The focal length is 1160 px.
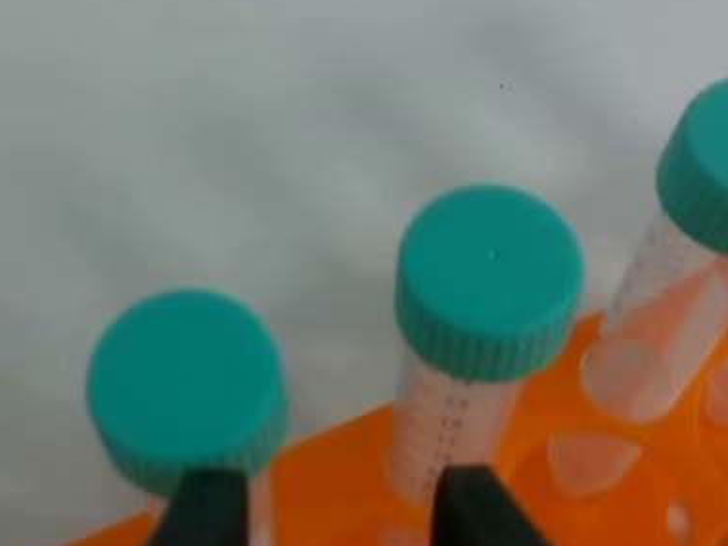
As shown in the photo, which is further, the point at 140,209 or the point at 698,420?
the point at 140,209

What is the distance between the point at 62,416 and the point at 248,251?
0.057 metres

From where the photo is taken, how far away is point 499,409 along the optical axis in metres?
0.147

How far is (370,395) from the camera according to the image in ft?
0.825

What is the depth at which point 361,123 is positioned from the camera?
0.293 m

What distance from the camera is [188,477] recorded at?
0.115 metres

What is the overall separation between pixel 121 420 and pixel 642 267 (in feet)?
0.263

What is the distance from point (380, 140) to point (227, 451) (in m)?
0.181

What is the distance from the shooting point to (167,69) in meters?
0.300

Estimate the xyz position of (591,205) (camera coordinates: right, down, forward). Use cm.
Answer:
(5.4, -1.6, 28.2)

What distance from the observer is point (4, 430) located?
9.52 inches

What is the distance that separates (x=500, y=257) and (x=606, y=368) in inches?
2.68

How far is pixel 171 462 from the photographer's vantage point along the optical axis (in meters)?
0.117

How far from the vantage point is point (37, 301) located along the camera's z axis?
25.9 cm

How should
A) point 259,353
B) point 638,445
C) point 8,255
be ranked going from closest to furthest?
1. point 259,353
2. point 638,445
3. point 8,255

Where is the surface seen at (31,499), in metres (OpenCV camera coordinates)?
(-0.067, 0.046, 0.234)

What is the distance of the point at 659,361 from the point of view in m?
0.178

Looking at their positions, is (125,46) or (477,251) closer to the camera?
(477,251)

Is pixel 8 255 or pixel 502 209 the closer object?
pixel 502 209

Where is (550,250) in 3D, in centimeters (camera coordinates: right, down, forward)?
(2.0, -0.2, 12.7)

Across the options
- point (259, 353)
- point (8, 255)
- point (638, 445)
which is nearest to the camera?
point (259, 353)

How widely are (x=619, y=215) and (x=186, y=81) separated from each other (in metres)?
0.113

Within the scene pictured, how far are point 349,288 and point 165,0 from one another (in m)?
0.104
